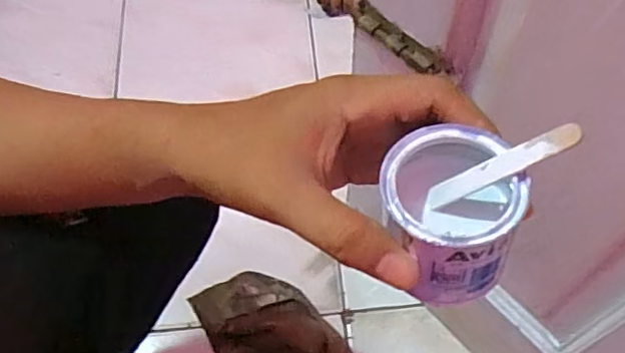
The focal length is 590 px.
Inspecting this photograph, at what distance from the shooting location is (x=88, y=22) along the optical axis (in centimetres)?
98.5

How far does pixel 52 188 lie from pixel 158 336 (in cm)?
40.4

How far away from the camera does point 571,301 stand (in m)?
0.447

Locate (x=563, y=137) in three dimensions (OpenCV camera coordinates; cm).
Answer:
(9.0, -1.4, 21.2)

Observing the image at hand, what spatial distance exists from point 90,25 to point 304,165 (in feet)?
2.820

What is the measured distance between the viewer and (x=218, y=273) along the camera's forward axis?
738 millimetres

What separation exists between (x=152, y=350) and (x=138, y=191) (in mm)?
422

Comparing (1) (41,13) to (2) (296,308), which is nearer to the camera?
(2) (296,308)

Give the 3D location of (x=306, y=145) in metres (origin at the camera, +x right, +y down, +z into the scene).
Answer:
(-0.002, -0.013, 0.253)

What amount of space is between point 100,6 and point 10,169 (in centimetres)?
73.6

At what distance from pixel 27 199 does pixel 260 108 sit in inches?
6.50

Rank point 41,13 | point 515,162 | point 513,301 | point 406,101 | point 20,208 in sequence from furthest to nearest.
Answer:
point 41,13, point 513,301, point 20,208, point 406,101, point 515,162

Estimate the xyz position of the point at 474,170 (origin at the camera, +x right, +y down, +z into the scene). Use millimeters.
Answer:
(66, -2, 239)

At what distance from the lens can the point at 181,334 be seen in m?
0.688

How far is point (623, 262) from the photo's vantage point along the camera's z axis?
0.372 metres

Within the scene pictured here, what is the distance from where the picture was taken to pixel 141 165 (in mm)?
291

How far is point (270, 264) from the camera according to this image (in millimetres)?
734

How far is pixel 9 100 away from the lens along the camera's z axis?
35.7 cm

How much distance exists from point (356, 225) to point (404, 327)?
487mm

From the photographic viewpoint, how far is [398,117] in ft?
0.841

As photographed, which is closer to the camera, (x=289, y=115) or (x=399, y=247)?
(x=399, y=247)

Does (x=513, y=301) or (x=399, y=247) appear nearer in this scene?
(x=399, y=247)

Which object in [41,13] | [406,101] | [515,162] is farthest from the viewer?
[41,13]
